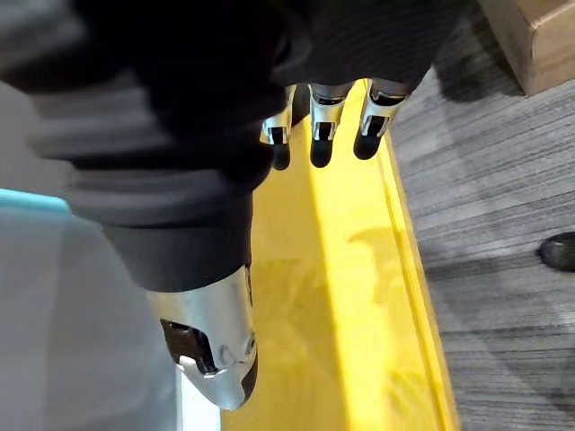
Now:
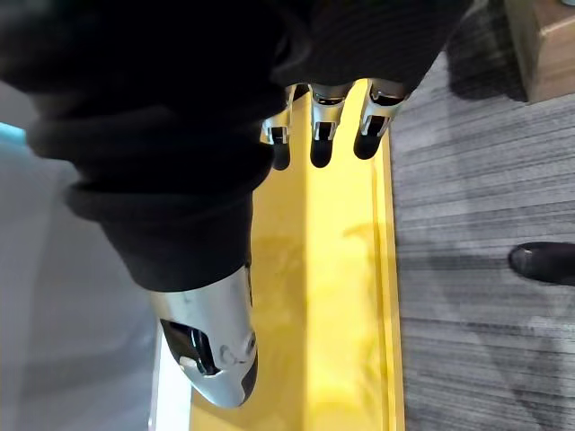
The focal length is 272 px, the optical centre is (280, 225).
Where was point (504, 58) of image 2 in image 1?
[492, 58]
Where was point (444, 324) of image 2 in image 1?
[484, 334]
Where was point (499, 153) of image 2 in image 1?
[506, 150]
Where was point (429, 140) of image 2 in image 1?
[432, 146]
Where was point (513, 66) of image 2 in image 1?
[503, 64]
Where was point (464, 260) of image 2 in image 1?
[492, 263]
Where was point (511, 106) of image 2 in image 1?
[509, 102]
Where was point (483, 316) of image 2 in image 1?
[525, 319]
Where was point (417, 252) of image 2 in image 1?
[441, 261]
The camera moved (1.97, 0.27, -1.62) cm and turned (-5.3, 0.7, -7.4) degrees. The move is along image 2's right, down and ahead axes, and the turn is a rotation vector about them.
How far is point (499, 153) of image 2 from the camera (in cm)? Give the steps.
In image 1: (506, 150)
Lens distortion: small
Corrected for the turn = (506, 150) rotated by (5.3, -0.7, 7.4) degrees = (516, 154)
Parallax in x = 516 − 499 = 17 px
Pixels from centre = 516 − 280 = 236 px
Depth = (focal length × move right − pixels from centre × move ahead) / parallax = (272 × 1.97 − 236 × (-1.62)) / 17 = (535.84 − (-382.32)) / 17 = 918.16 / 17 = 54.0 cm
